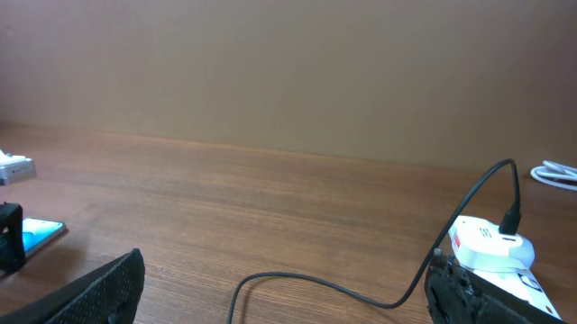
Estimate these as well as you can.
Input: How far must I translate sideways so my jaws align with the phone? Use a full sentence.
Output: I need to move sideways to line up with the phone, and the move is 32.5 cm left.
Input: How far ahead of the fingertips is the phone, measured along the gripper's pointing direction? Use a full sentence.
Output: The forward distance from the fingertips along the approach axis to the phone is 23.5 cm.
